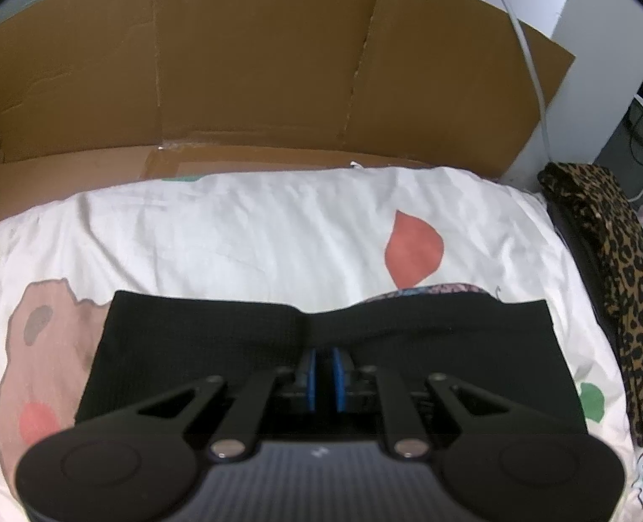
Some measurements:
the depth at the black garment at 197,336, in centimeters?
14.1
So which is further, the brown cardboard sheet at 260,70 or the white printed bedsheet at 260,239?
brown cardboard sheet
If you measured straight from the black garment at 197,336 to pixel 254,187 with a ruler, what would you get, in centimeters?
15.2
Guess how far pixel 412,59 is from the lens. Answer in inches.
10.3
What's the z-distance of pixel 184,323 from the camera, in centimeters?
14.4
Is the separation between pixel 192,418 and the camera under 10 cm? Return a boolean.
true
